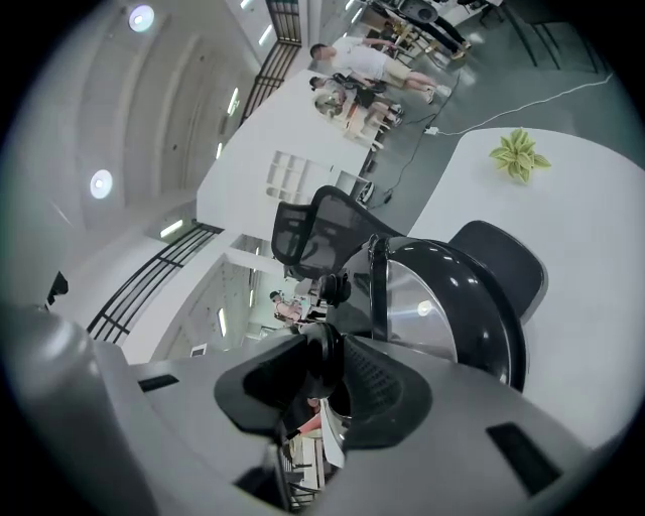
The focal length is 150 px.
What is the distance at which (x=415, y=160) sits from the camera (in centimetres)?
156.1

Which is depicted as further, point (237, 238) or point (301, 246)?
point (237, 238)

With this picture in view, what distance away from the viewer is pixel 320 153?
287.1 centimetres

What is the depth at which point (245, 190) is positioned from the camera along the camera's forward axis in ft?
10.519

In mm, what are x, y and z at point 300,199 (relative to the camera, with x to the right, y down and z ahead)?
(-619, -1451, 3401)

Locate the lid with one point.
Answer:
[455, 301]

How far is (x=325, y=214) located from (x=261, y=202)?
3.406 m

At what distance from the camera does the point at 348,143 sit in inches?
108.16

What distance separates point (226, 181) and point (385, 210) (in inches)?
141.77

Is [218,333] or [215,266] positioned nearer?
[215,266]

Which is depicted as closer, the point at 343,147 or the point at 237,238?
the point at 343,147

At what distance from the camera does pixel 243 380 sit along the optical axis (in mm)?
51

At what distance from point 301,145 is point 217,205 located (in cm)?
257.9

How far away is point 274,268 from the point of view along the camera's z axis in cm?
347.3

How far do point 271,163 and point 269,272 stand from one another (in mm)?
2512

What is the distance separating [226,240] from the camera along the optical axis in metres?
3.446

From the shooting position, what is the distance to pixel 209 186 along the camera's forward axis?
3047 mm

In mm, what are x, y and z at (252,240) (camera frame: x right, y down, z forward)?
(-2480, -681, 4737)
